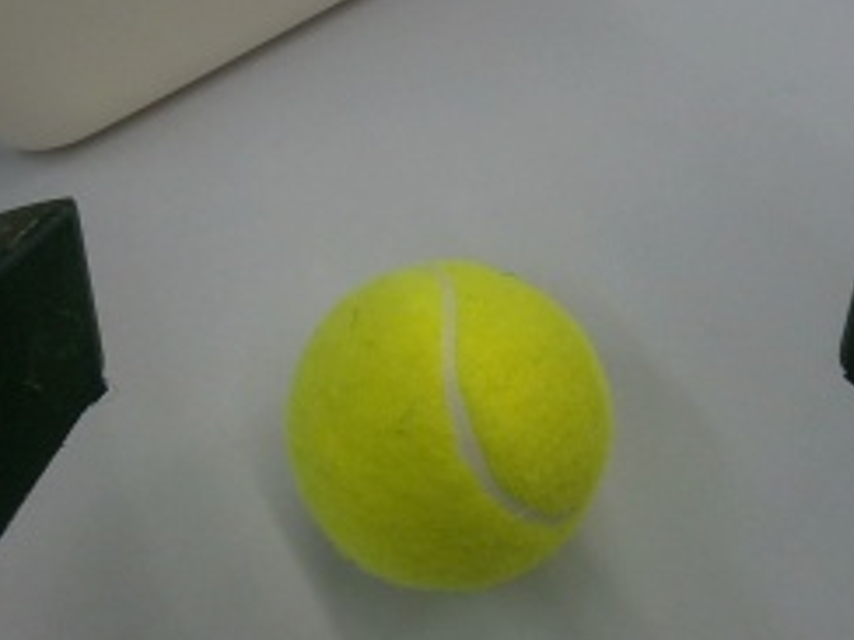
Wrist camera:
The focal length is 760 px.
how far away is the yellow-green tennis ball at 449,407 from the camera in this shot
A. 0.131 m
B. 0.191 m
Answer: A
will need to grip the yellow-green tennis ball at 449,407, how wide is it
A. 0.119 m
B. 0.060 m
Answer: B
